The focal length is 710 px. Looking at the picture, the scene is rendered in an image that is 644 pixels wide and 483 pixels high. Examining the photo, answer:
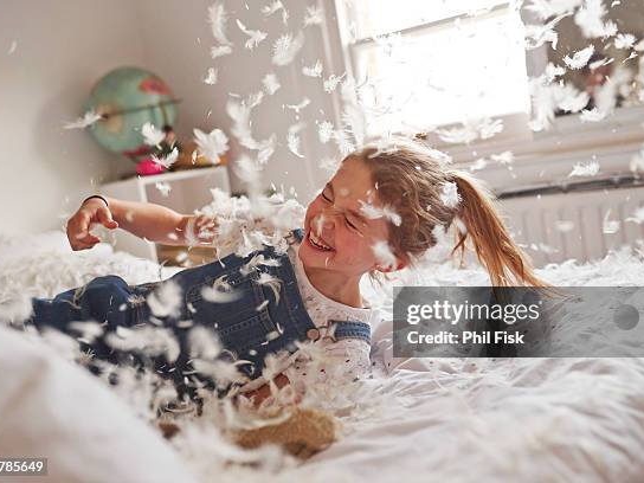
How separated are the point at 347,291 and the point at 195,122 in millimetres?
1884

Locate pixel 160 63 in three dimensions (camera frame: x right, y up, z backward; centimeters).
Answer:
(-70, 77, -308)

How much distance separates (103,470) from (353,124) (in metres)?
1.03

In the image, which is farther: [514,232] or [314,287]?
[514,232]

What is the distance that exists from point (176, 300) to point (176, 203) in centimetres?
168

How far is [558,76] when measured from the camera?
2.28 m

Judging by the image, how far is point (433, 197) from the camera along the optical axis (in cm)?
126

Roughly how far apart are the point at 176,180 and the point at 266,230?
5.38 ft

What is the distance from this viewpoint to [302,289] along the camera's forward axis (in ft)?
4.26

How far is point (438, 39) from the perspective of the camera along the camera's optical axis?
2.41 metres

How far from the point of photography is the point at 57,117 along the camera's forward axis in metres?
2.68

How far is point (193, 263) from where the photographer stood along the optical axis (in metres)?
2.58

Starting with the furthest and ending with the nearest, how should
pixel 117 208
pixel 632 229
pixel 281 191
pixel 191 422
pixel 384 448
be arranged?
pixel 281 191
pixel 632 229
pixel 117 208
pixel 191 422
pixel 384 448

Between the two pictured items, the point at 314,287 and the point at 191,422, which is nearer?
the point at 191,422

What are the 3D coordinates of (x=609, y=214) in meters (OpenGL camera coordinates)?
(0.83, 0.08, -2.04)

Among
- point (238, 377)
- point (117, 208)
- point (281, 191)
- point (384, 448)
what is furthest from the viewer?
point (281, 191)

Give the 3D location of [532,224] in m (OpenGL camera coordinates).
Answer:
(0.67, 0.05, -2.26)

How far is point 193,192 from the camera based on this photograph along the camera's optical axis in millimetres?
2926

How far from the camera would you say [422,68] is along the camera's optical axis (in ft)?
7.50

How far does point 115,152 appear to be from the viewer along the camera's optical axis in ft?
9.35

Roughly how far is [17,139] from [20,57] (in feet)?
0.99

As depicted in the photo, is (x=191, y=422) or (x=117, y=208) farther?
(x=117, y=208)

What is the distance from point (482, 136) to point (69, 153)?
5.04ft
